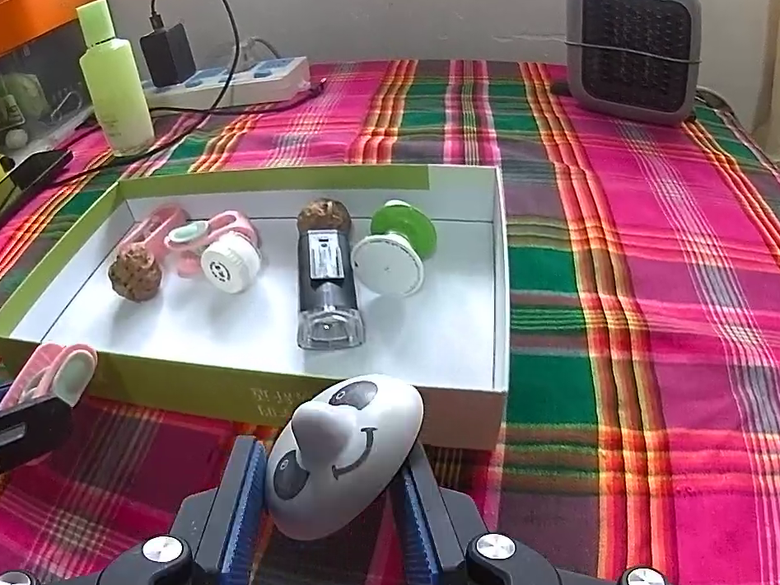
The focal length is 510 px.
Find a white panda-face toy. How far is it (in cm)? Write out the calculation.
Location: (350, 439)
Opposite edges: (281, 530), (392, 378)
Size in the image = √((392 − 281)² + (530 − 378)²) = 188 px
True size ≈ 4.3 cm
Distance from the camera = focal length × true size ÷ size in the image = 510 × 4.3 ÷ 188 = 11.7 cm
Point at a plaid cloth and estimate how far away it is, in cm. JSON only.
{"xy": [716, 420], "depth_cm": 15.7}
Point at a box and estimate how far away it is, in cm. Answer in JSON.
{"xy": [231, 339], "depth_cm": 23.7}
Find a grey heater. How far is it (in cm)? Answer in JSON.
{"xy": [634, 22], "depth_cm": 29.1}
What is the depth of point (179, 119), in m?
0.49
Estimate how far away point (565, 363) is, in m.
0.19
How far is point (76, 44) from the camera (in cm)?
58.5
